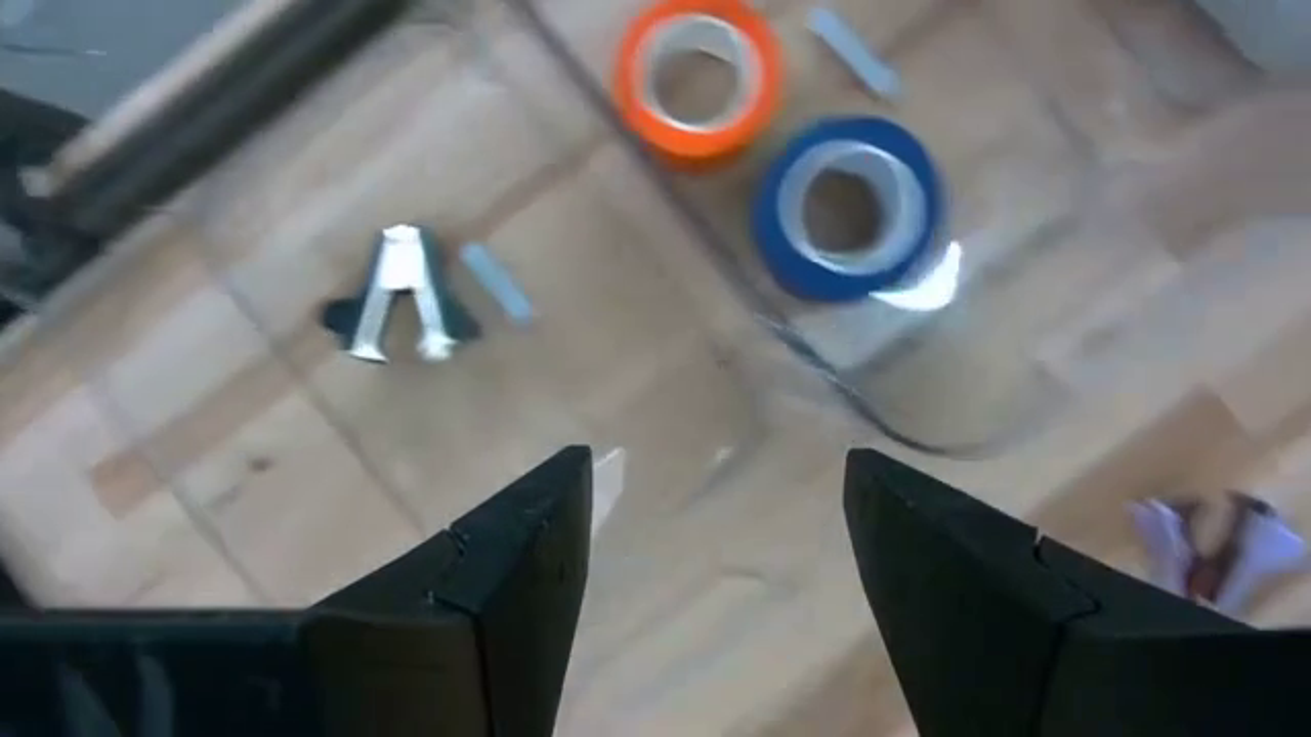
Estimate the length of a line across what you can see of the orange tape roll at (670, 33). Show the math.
Physical size: about 6.1 cm
Edge pixels: (615, 83), (781, 83)
Size in pixels = 781 - 615 = 166 px
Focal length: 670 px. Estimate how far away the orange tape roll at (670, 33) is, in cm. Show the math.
Distance = focal length * physical size / size in pixels = 670 * 6.1 / 166 = 24.6 cm
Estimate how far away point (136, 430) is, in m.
0.281
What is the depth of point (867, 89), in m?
0.269
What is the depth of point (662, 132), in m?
0.244
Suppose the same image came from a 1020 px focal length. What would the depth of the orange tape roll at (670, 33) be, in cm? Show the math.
Distance = focal length * physical size / size in pixels = 1020 * 6.1 / 166 = 37.5 cm
